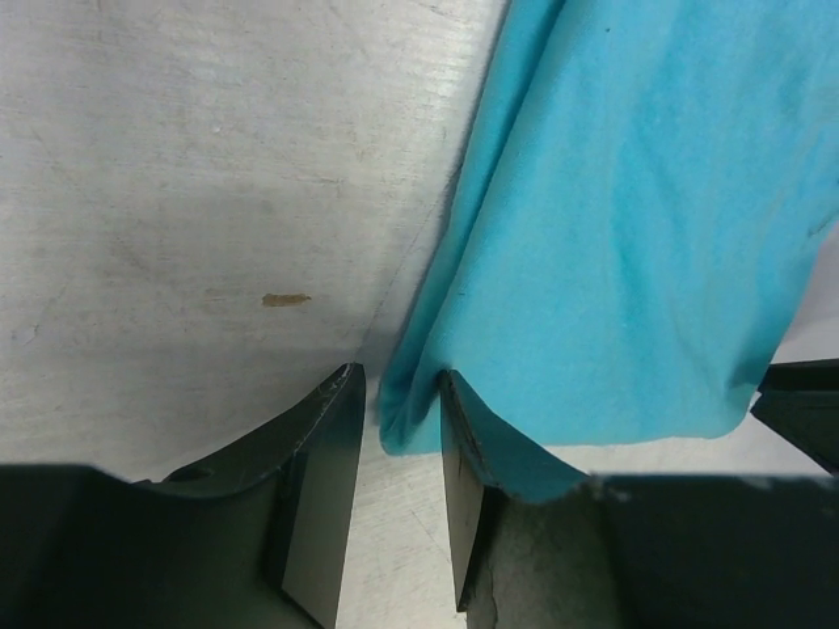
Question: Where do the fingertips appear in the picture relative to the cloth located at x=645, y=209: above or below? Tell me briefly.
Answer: The fingertips appear below the cloth located at x=645, y=209 in the picture.

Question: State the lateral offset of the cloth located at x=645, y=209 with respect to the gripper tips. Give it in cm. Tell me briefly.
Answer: Estimate: 8.1 centimetres to the right.

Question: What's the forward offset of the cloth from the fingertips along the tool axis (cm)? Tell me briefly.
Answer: It's 5.8 centimetres.

